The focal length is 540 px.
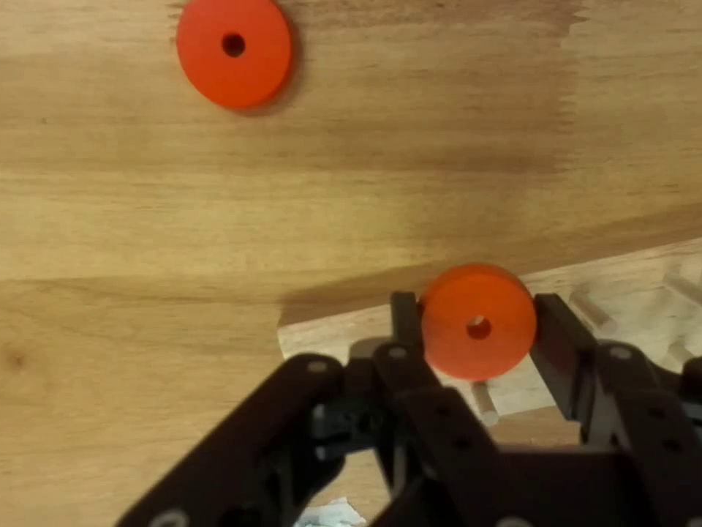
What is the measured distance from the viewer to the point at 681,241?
180 millimetres

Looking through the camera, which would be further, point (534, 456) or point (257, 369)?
point (257, 369)

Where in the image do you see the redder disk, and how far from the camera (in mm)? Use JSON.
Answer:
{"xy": [235, 76], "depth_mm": 170}

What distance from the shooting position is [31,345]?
8.19 inches

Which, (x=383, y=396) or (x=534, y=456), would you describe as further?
(x=383, y=396)

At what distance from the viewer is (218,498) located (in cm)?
8.3

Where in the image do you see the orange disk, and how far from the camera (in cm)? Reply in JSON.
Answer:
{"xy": [459, 348], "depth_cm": 15.8}

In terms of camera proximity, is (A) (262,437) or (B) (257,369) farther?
(B) (257,369)

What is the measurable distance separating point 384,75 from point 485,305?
0.082 metres

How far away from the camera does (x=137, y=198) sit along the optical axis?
0.191 metres

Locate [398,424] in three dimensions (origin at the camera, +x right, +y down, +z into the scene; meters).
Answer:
(0.009, 0.030, 0.101)

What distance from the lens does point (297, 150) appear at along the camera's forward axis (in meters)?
0.185

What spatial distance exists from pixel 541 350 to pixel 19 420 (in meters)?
0.199

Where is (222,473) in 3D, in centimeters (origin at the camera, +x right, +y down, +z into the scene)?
(-2.1, 3.4, 8.8)

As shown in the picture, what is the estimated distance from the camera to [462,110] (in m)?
0.179

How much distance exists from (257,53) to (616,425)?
5.57 inches

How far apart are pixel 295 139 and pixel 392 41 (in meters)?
0.045

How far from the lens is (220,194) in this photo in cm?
19.0

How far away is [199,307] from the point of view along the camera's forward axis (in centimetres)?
20.2
